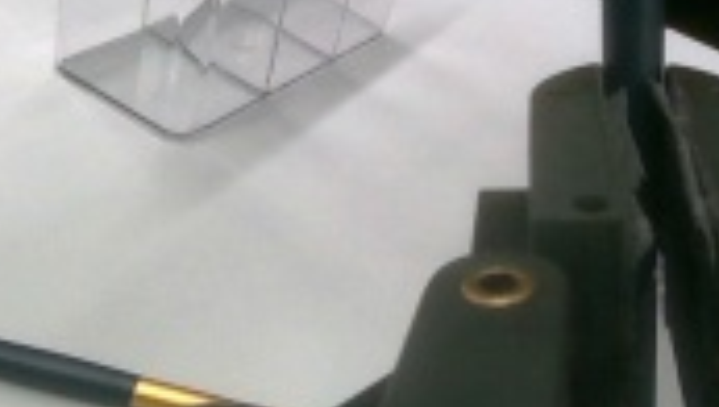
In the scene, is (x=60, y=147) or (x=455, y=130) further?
(x=455, y=130)

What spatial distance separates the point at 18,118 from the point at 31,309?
81 millimetres

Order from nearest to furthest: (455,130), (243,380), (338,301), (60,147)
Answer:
(243,380), (338,301), (60,147), (455,130)

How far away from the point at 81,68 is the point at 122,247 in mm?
80

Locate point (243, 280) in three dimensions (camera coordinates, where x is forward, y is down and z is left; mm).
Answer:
(272, 21, 31)

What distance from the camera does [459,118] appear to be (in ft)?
1.179

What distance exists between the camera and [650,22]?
8.8 cm

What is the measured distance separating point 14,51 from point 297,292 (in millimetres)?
139

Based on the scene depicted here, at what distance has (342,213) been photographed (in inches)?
11.90

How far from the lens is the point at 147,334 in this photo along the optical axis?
0.826 ft

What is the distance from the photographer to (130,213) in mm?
285

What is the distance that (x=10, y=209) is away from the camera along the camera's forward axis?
0.277 metres

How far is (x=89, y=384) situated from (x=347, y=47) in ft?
0.606

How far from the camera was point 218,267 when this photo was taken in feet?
0.900

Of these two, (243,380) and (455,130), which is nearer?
(243,380)

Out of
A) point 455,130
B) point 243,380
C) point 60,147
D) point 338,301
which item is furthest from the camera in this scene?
point 455,130

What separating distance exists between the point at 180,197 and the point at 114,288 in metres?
0.041

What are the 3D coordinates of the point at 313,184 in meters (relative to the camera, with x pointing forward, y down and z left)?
(0.311, -0.007, 0.014)

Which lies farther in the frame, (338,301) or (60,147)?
(60,147)

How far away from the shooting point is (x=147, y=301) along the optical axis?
0.260 metres

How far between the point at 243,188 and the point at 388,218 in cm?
4.7

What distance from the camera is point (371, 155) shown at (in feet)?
1.078

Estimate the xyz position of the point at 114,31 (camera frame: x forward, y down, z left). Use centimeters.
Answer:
(30.8, -5.6, 7.7)
